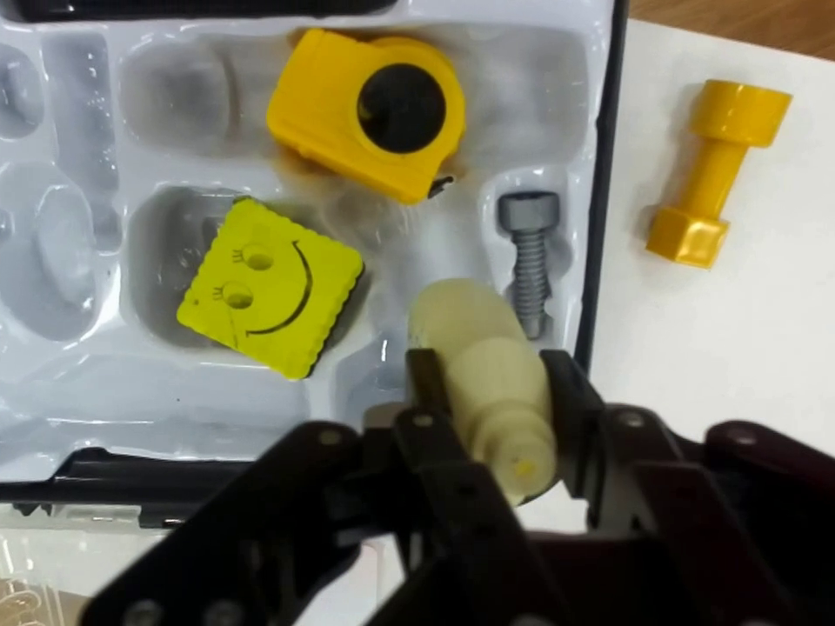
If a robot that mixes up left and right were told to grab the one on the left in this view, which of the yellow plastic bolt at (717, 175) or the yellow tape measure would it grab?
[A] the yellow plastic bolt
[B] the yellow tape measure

A

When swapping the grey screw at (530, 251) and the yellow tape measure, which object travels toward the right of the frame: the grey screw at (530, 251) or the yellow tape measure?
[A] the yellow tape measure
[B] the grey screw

A

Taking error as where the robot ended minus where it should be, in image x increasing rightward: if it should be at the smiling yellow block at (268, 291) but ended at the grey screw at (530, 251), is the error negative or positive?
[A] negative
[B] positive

B

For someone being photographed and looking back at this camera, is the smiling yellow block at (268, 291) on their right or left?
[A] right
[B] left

A

